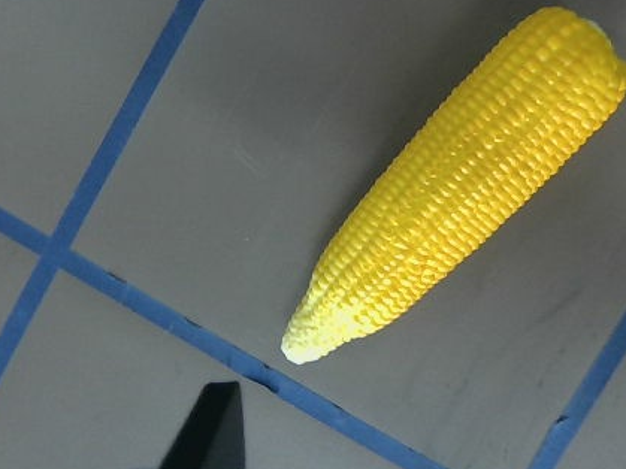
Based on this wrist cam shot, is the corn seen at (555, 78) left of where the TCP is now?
Nope

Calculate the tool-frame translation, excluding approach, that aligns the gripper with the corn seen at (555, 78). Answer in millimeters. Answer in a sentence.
The alignment correction needed for the corn seen at (555, 78) in the tool frame is 46 mm to the right and 73 mm up.

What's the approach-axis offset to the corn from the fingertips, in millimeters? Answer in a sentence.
The forward distance from the fingertips along the gripper's axis to the corn is 99 mm.

